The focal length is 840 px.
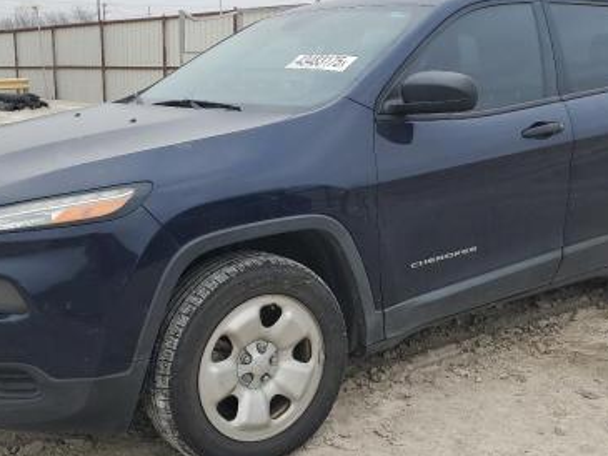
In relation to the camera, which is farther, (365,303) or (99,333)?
(365,303)

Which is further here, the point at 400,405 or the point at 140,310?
the point at 400,405

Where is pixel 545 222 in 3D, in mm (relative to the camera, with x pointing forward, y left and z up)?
(3702, -1070, 26)

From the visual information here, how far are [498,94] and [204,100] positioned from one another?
4.14ft

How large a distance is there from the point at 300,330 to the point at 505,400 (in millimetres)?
1110

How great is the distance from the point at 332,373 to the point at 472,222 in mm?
880

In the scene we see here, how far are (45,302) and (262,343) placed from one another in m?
0.75

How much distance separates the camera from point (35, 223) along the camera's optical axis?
251 cm

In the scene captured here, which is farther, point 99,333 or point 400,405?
point 400,405

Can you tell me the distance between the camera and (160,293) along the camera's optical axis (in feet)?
8.65

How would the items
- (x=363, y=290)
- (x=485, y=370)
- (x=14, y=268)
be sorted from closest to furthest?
(x=14, y=268) → (x=363, y=290) → (x=485, y=370)

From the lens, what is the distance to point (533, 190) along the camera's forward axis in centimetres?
361

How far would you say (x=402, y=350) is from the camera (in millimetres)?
4031

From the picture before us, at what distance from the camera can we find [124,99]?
4090 millimetres

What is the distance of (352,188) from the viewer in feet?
9.92

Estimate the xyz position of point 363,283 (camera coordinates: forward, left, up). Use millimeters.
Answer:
(3100, -222, -207)

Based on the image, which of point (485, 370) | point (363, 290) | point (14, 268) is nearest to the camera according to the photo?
point (14, 268)

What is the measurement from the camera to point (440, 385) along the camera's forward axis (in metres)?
3.66

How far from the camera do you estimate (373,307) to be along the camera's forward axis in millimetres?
3160

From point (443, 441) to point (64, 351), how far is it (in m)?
1.47

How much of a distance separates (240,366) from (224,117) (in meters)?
0.96

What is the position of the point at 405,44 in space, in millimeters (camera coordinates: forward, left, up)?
(3321, -403, 729)

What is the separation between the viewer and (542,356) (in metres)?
3.98
